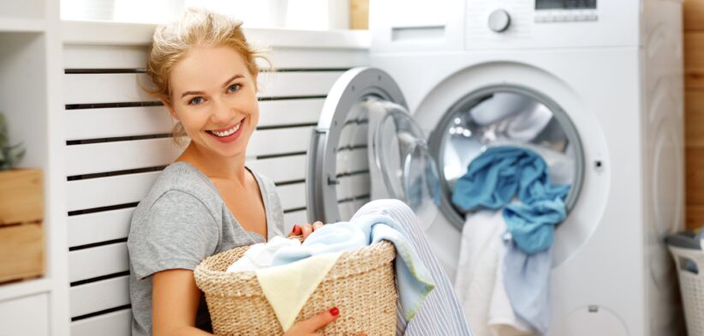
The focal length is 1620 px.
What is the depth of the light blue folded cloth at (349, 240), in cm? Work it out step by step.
Opposite edges: (281, 247), (422, 304)
Physical size ≈ 26.0 cm
Apparent size = sqrt((422 - 281)^2 + (304 - 247)^2) = 152 px
Distance from the camera = focal length * physical size / apparent size = 1620 * 26.0 / 152 = 277.1 cm
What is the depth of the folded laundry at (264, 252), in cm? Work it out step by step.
Opposite edges: (226, 268), (301, 240)
Physical size ≈ 13.7 cm
Apparent size = sqrt((301 - 226)^2 + (268 - 240)^2) = 80 px
Distance from the camera = focal length * physical size / apparent size = 1620 * 13.7 / 80 = 277.4 cm
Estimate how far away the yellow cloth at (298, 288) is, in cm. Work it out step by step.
Opposite edges: (255, 273), (341, 253)
Physical size ≈ 14.7 cm
Apparent size = sqrt((341 - 255)^2 + (273 - 253)^2) = 88 px
Distance from the camera = focal length * physical size / apparent size = 1620 * 14.7 / 88 = 270.6 cm
